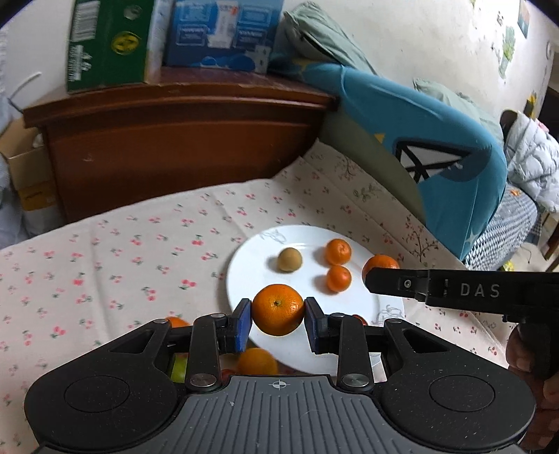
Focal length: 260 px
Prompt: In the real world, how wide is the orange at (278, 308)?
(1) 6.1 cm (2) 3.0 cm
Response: 2

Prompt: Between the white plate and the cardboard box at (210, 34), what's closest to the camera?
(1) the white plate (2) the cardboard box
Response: 1

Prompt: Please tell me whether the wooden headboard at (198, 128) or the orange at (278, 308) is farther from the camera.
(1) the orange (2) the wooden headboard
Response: 2

